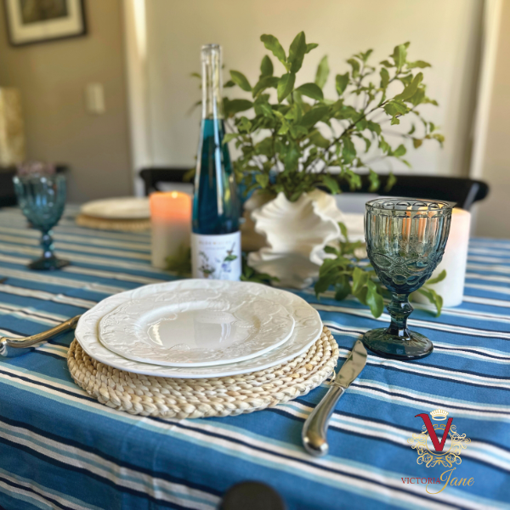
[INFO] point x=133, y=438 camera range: 25.6 inches
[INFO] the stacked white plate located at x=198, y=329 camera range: 31.4 inches
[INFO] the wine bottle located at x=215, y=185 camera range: 40.2 inches
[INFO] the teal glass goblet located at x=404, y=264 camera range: 30.5 inches
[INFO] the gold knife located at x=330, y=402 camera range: 26.7 inches
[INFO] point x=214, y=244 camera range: 38.6 inches
